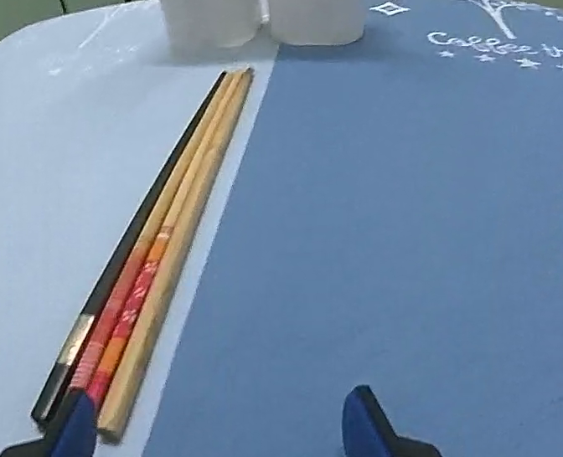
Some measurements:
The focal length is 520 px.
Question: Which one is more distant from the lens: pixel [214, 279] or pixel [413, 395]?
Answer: pixel [214, 279]

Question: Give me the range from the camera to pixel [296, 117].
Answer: approx. 25.9 centimetres

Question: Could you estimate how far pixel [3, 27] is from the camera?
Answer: approx. 151.6 centimetres

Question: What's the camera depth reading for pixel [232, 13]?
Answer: approx. 33.8 centimetres

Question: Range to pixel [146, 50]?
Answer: approx. 36.3 centimetres

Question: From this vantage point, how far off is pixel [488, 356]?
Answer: approx. 14.3 centimetres

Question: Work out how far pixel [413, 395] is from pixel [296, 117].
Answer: approx. 16.3 centimetres

